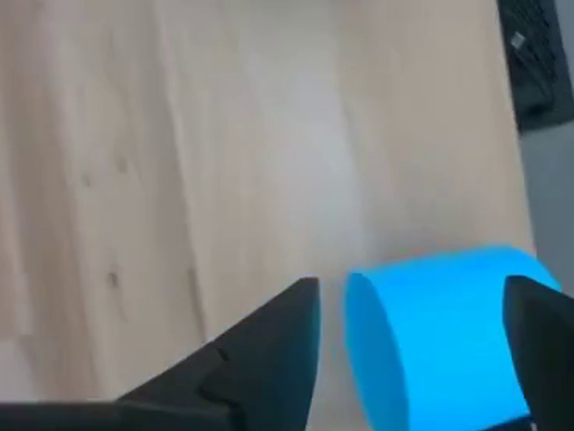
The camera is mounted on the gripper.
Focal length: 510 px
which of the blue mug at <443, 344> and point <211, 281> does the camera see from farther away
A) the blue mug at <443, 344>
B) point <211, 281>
B

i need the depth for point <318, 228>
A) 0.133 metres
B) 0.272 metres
B

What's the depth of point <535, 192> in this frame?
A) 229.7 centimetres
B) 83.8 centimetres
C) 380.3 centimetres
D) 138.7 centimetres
D

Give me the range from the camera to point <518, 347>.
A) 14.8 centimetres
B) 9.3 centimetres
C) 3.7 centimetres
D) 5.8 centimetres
B

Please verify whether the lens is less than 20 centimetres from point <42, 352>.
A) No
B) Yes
A

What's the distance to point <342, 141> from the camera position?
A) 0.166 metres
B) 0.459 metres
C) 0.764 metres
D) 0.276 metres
D

